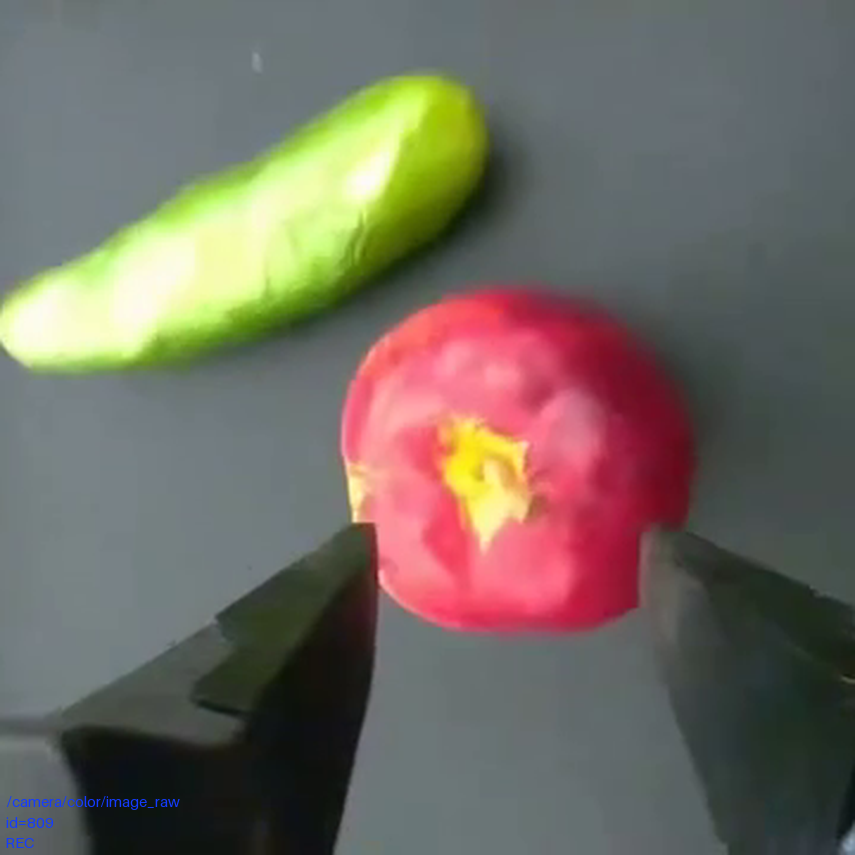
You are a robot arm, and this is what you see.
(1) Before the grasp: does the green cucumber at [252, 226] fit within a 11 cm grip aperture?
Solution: yep
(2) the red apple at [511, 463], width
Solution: roughly 7.2 cm
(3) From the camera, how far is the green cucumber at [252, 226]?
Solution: roughly 19.6 cm
